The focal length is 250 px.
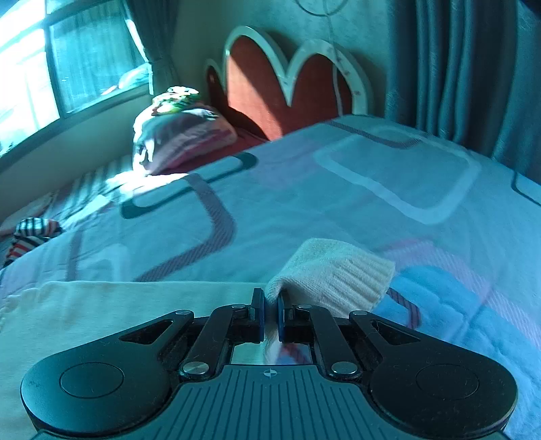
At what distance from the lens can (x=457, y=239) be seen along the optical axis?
22.5cm

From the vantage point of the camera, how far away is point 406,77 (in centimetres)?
45.0

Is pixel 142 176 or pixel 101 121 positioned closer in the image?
pixel 142 176

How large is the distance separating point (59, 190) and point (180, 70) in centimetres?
123.5

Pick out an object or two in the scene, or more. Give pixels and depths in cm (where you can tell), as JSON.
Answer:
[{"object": "red headboard", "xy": [270, 88], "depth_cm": 98.0}, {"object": "ribbed cuff", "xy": [344, 274]}]

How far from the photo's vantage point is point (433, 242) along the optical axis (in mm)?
230

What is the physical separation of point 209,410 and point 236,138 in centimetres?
135.5

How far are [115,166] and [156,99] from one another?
1.685ft

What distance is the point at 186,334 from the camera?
77mm

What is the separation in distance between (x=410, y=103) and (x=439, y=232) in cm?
42.6

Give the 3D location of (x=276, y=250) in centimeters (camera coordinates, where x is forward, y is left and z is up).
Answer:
(25.9, -0.6, -1.7)

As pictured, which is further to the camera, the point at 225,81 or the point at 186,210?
the point at 225,81

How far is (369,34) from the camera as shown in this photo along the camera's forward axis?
0.532 meters

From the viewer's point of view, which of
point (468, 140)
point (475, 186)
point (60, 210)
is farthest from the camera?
point (60, 210)

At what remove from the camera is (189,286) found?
0.236 meters

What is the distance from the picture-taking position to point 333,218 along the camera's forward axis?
0.934 ft

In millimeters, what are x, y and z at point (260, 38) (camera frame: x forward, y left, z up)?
(848, 43, 839)

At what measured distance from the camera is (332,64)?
0.632 metres
